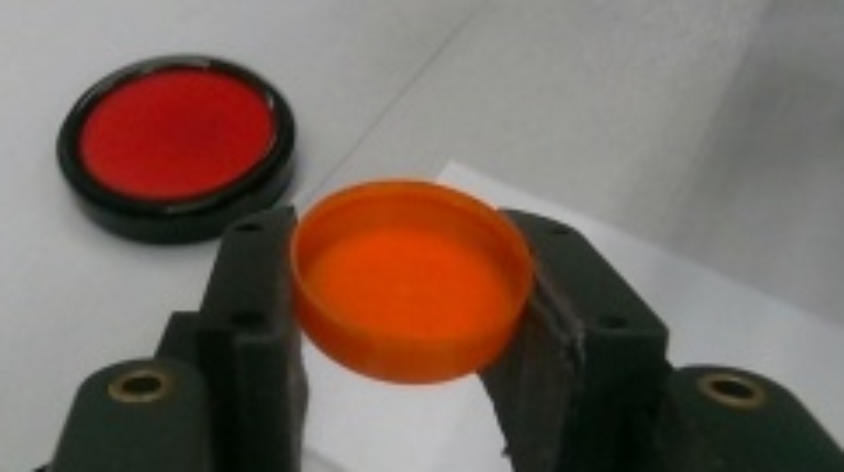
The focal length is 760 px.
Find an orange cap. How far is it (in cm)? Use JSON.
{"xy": [411, 267], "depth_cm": 8.0}
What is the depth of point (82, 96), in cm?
22.8
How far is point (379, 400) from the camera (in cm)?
18.7
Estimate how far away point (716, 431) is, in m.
0.066
